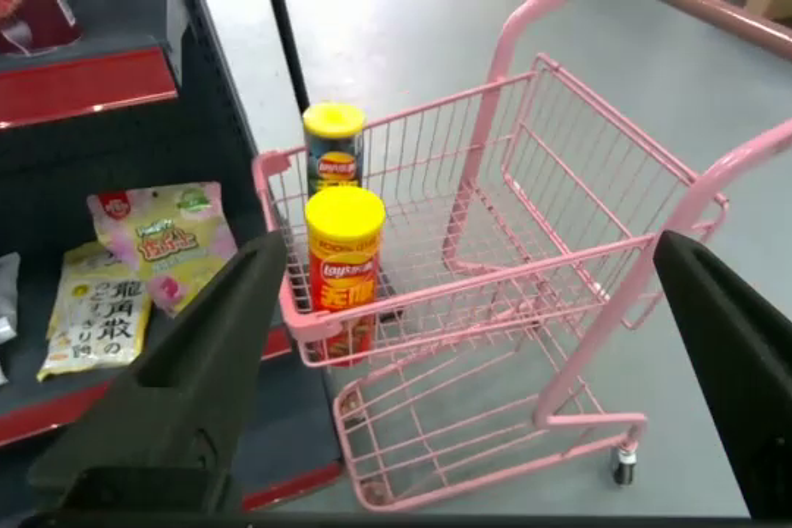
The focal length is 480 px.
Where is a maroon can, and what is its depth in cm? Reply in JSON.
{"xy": [30, 27], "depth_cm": 37.2}
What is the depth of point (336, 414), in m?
1.050
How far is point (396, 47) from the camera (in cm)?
258.6
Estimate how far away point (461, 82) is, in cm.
240.2
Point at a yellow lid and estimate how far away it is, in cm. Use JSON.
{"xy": [333, 119], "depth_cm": 54.5}
